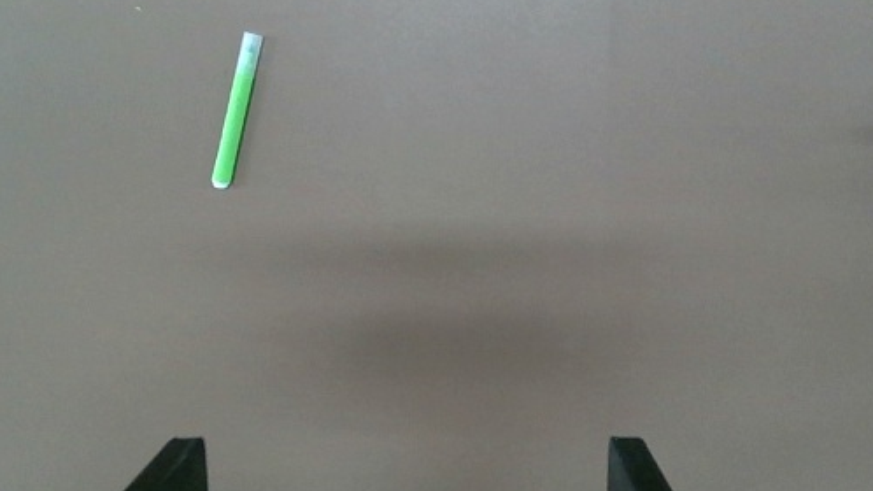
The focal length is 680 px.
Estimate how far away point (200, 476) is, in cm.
15.1
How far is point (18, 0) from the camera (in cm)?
55.5
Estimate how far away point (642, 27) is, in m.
0.546
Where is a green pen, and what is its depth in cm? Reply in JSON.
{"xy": [255, 42], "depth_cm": 55.1}
